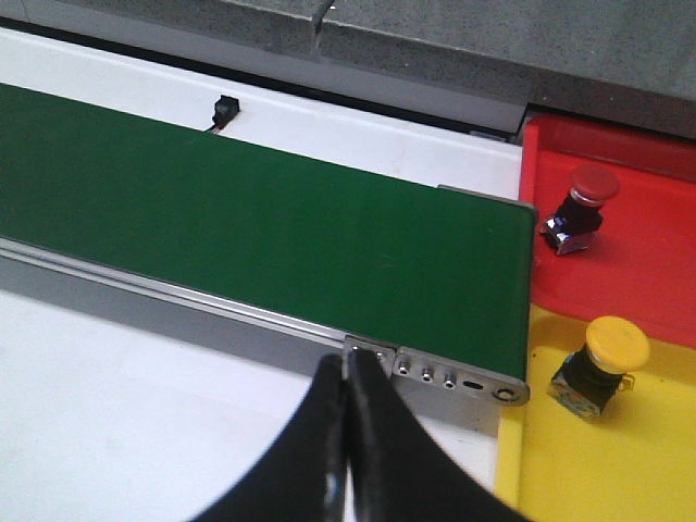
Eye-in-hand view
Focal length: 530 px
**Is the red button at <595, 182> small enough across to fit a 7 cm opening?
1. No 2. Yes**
2

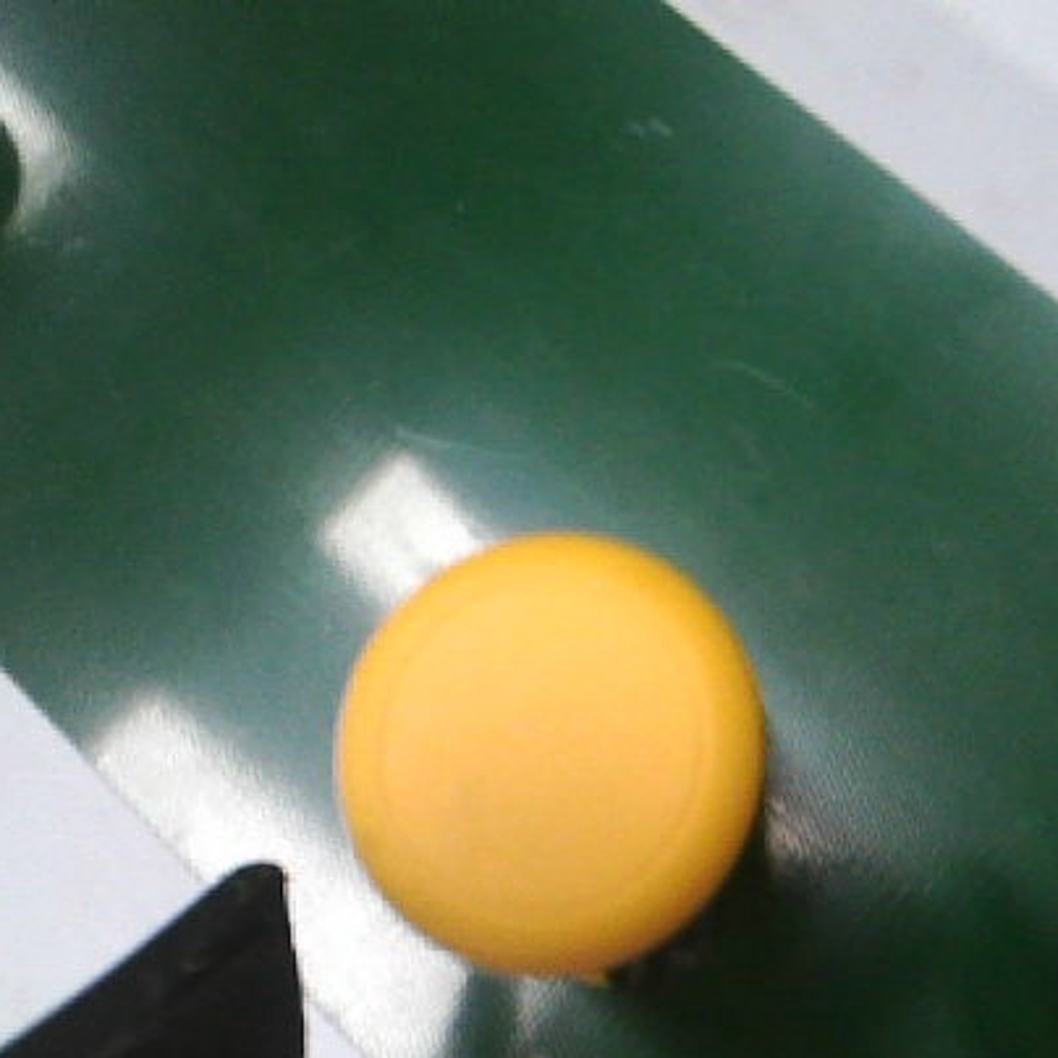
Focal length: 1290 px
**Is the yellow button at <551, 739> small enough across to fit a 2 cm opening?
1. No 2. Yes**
1

